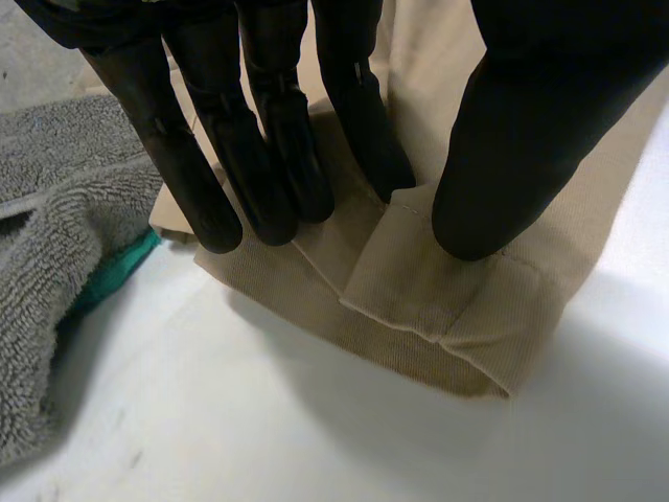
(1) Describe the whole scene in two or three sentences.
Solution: A black robotic hand with several fingers reaches down onto a piece of tan fabric with stitched seams, lying on a pale, smooth surface. To the left is a fluffy grey towel, with a bit of teal material showing beneath it.
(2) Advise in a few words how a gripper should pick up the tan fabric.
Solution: Pinch a raised fold and lift gently.
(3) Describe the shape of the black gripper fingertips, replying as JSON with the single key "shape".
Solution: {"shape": "rounded"}
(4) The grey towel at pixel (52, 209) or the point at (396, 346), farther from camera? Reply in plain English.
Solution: I think the grey towel at pixel (52, 209).
